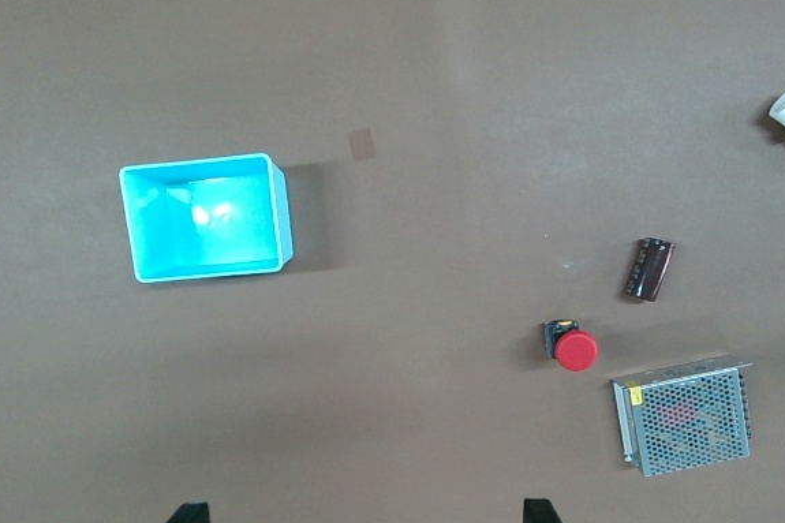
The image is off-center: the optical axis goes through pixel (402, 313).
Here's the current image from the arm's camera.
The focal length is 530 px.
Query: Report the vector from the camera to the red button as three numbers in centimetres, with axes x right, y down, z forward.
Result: (16.4, 3.6, 49.8)
